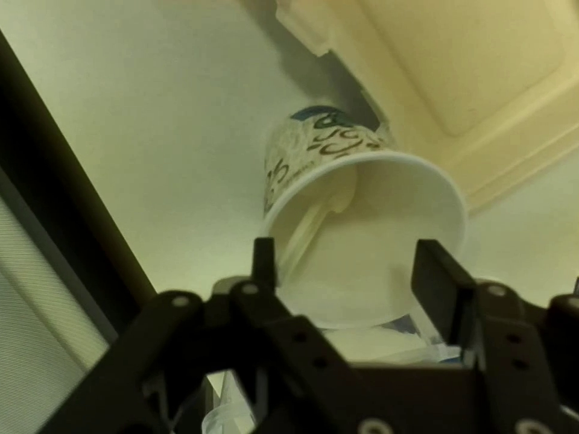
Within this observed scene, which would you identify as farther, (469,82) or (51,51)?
(469,82)

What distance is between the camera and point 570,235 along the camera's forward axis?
0.352 metres

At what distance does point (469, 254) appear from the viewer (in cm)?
34.8

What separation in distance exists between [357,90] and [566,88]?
12.6cm

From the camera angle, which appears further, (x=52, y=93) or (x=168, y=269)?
(x=168, y=269)

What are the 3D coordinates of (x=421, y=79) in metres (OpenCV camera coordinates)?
(0.077, -0.081, 0.266)

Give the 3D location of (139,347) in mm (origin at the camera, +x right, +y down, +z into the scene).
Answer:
(-33, 29, 96)

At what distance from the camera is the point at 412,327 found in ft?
1.214

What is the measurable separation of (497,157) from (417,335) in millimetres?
161

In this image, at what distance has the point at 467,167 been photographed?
0.291m

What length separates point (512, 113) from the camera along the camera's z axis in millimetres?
285

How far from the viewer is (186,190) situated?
28.4cm

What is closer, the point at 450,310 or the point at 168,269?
the point at 450,310

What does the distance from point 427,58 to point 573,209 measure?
17.4cm

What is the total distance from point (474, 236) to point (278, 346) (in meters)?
0.286

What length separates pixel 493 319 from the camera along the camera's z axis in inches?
4.19

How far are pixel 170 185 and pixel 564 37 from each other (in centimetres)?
24.7

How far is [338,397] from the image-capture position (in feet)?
0.248

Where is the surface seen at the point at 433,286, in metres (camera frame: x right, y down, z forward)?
(0.049, 0.024, 0.154)

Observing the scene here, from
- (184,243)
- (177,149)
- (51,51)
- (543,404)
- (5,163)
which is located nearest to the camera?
(543,404)

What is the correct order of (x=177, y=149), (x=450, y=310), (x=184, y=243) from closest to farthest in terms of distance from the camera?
(x=450, y=310)
(x=177, y=149)
(x=184, y=243)

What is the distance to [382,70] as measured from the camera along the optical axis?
0.251 metres

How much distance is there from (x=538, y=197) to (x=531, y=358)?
274 mm
